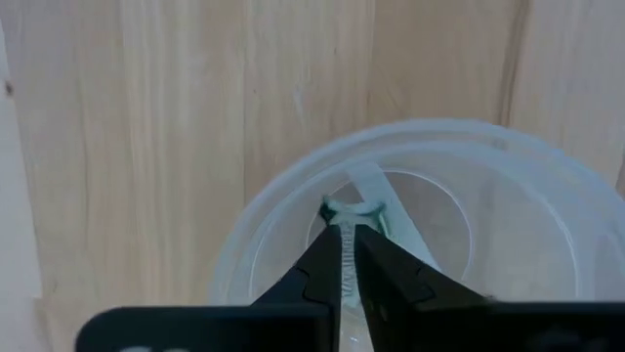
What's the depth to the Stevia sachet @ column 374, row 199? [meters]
0.120
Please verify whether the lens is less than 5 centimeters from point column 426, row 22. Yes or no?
no
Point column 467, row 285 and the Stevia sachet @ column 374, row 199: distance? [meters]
0.052
